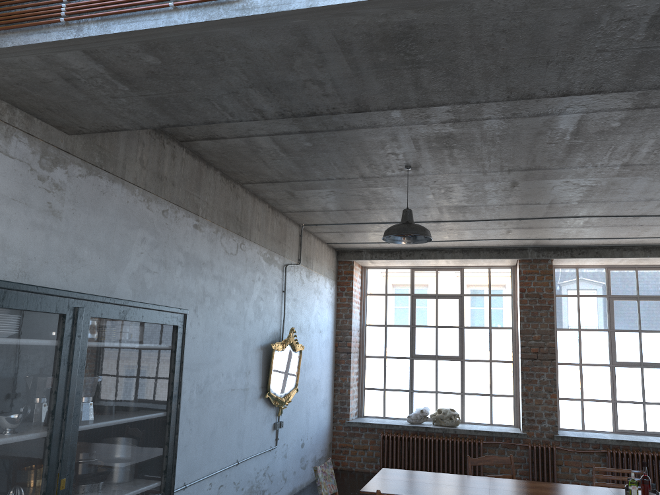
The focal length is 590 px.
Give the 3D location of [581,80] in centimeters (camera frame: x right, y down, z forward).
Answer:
(128, -85, 299)

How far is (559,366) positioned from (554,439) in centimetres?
145

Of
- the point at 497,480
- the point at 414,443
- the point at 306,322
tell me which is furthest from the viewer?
the point at 414,443

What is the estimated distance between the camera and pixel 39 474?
9.73ft

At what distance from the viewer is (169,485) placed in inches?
162

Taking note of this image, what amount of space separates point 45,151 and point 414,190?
410cm

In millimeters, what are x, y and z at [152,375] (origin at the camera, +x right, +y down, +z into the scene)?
(-1198, 864, 3956)

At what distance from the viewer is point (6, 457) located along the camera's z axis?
2763 millimetres

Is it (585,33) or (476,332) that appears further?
(476,332)

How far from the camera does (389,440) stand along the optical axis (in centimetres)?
1012

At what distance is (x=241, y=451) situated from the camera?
21.9 feet

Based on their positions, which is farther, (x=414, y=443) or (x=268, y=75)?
(x=414, y=443)

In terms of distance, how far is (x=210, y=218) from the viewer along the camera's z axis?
6013 millimetres

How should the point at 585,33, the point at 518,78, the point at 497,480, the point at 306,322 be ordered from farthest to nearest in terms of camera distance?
the point at 306,322, the point at 497,480, the point at 518,78, the point at 585,33

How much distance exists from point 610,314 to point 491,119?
22.9 ft

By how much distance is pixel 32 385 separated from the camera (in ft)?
9.60

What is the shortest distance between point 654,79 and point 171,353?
3.43 meters

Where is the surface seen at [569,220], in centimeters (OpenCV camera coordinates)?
(326, -36, 798)

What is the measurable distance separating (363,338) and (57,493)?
8511 mm

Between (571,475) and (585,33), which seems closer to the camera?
(585,33)

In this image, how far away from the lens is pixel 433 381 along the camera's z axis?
10.8m

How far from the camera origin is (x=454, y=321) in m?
10.9

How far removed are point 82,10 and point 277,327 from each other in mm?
5577
